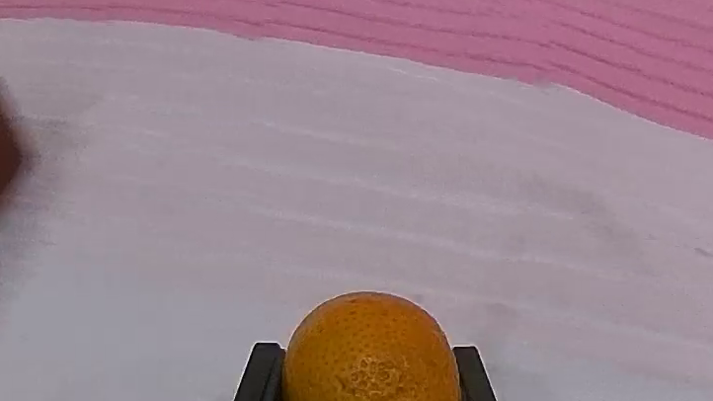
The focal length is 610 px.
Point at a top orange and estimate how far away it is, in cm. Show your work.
Position in the image: (367, 366)
Endpoints: (283, 398), (459, 398)
Apparent size = 459 - 283 = 176 px
True size ≈ 2.9 cm
Distance = focal length * true size / apparent size = 610 * 2.9 / 176 = 10.1 cm
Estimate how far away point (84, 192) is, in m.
0.237
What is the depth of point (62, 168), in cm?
24.7
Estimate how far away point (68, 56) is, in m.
0.304
